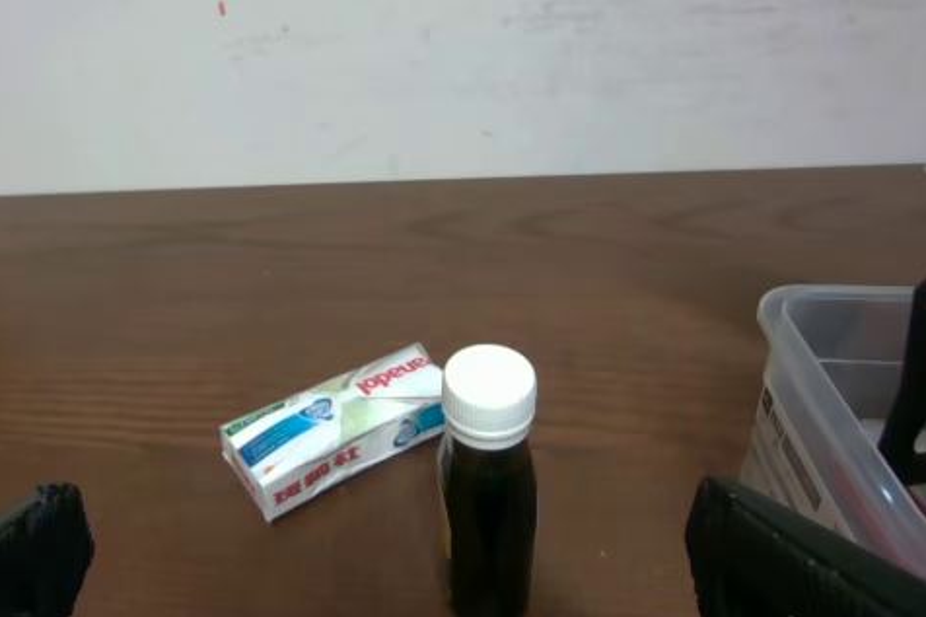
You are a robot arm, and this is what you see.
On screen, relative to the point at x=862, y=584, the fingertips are higher.
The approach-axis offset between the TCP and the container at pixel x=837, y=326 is 14.4 cm.
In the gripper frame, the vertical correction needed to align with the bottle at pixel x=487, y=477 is 7.0 cm down.
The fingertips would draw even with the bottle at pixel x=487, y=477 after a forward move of 8.2 cm.
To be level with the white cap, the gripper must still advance 9.4 cm.
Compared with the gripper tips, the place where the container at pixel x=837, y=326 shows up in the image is higher.
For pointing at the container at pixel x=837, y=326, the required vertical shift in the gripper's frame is down.
